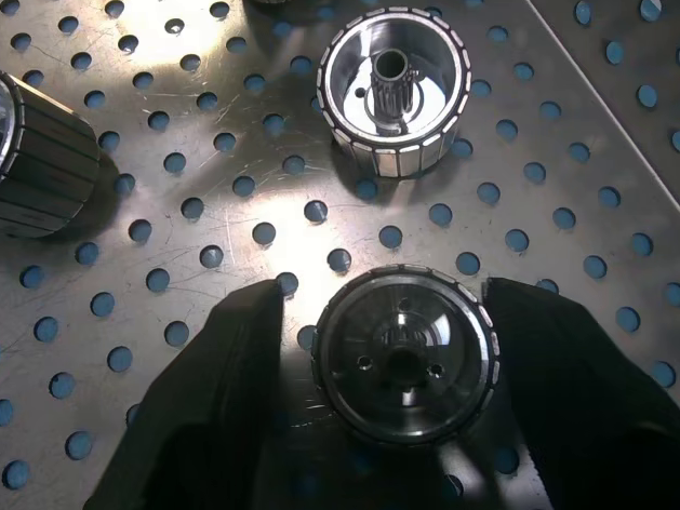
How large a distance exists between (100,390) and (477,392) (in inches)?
3.55

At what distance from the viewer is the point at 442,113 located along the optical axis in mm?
99

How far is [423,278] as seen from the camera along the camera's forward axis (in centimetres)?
9.6

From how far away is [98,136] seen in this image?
0.121m

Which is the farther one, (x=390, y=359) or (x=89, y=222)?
(x=89, y=222)

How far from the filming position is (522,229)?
111 mm

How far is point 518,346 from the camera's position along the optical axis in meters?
0.094

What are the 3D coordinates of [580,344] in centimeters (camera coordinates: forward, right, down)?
(7.2, 4.1, 1.5)

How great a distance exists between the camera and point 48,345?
10.7 centimetres

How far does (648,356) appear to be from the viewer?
10.2 cm

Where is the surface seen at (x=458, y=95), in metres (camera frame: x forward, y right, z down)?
(0.098, 0.028, -0.037)

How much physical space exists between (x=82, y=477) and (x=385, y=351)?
0.078m

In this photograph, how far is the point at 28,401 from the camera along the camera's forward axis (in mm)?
103

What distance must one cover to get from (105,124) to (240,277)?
62 mm

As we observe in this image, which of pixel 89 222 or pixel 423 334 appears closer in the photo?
pixel 423 334

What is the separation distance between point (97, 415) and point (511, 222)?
0.380 ft

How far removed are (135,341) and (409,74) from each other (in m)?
0.094

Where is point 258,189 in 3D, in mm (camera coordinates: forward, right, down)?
(117, -22, -18)

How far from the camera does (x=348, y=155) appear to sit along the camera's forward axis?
113 millimetres

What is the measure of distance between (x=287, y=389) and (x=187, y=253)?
4.5 centimetres
